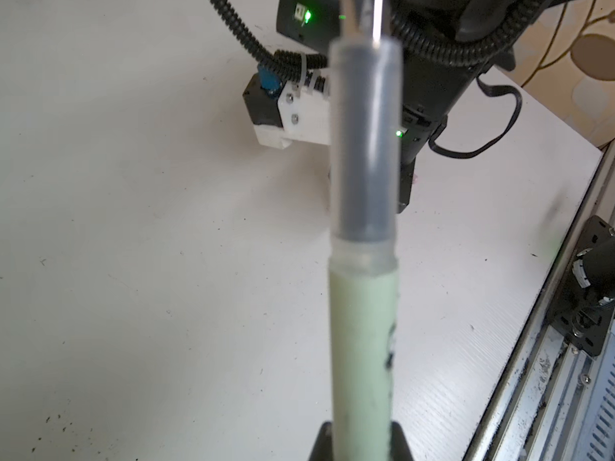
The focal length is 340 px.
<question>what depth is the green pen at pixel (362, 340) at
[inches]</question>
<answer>about 2.2 inches</answer>
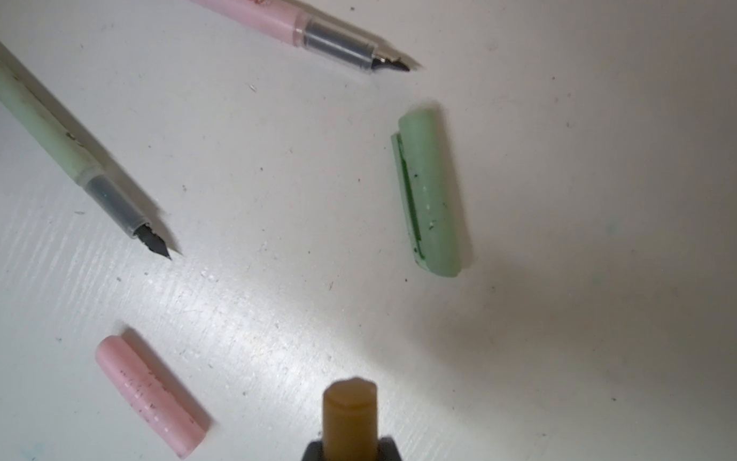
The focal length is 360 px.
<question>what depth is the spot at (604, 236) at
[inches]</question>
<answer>about 5.6 inches</answer>
